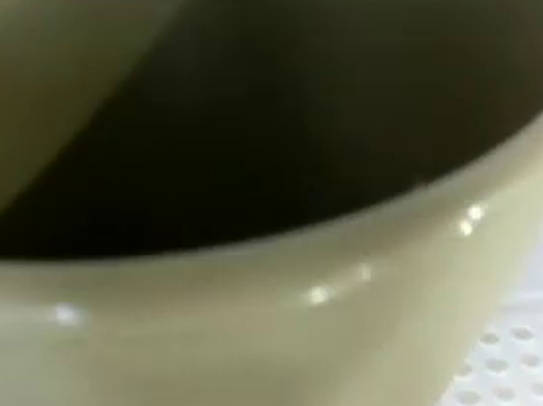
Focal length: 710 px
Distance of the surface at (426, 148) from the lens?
I'd estimate 0.098 m.

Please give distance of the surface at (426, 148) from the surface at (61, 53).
About 0.058 m, straight-line.

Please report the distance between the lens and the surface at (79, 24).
I'd estimate 0.106 m.

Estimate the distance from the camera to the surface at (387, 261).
The depth is 0.040 m.

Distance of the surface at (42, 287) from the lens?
0.036 m.

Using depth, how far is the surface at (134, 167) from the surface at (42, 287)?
They're about 0.092 m apart.

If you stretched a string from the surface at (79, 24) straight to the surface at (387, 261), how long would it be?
Just about 0.082 m.

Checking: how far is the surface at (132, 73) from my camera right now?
The surface at (132, 73) sits about 0.115 m away.

